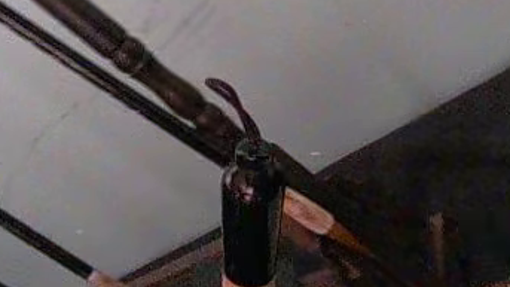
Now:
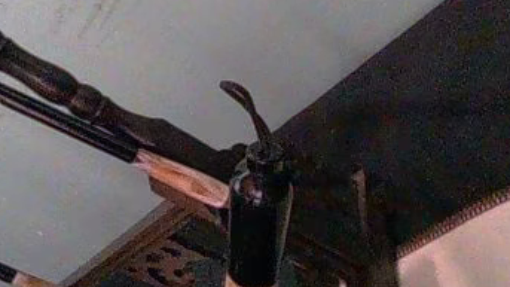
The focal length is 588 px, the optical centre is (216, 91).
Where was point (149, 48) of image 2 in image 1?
[228, 67]
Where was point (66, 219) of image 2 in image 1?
[110, 220]
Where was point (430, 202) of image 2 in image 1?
[509, 253]
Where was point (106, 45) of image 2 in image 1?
[186, 59]
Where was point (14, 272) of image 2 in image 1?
[90, 270]
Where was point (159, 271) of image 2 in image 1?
hidden
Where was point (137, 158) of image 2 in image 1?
hidden
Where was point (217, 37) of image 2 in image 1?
[297, 65]
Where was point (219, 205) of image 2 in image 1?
[321, 232]
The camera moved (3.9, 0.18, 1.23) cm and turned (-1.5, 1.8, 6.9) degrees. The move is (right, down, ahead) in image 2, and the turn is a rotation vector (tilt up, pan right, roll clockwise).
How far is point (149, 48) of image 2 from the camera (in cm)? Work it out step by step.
Match in image 1: (228, 67)
Lens distortion: small
Without the rotation = (228, 67) rotated by (1.5, -1.8, -6.9) degrees = (206, 51)
Shift in x = 206 - 149 = 57 px
Pixels from centre = 206 - 216 = -10 px
Depth = (focal length * move right - pixels from centre * move ahead) / shift = (588 * 3.9 - (-10) * 1.23) / 57 = (2293.2 - (-12.3)) / 57 = 2305.5 / 57 = 40.4 cm
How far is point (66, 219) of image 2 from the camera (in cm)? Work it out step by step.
Match in image 1: (110, 220)
Lens distortion: small
Without the rotation = (110, 220) rotated by (1.5, -1.8, -6.9) degrees = (107, 218)
Shift in x = 107 - 66 = 41 px
Pixels from centre = 107 - 216 = -109 px
Depth = (focal length * move right - pixels from centre * move ahead) / shift = (588 * 3.9 - (-109) * 1.23) / 41 = (2293.2 - (-134.07)) / 41 = 2427.27 / 41 = 59.2 cm
